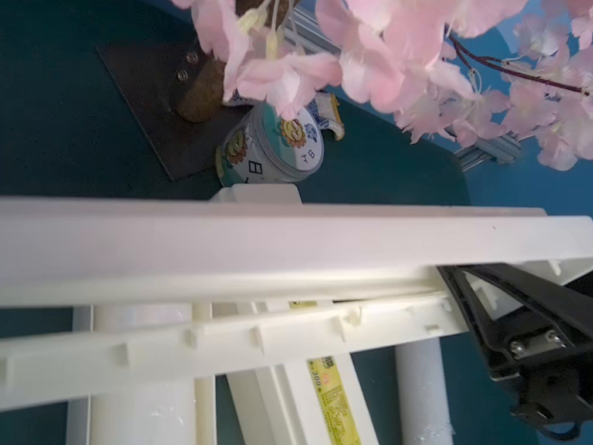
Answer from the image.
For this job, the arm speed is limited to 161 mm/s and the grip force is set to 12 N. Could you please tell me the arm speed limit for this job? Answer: 161 mm/s
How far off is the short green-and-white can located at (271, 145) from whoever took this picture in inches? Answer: 13.7
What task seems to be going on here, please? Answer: Possibly handling long white parts
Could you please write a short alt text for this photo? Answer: Long white pieces lie across a dark green surface with pink blossoms, a can and a black gripper nearby.
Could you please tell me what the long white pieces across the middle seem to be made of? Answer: They seem to be made of white plastic.
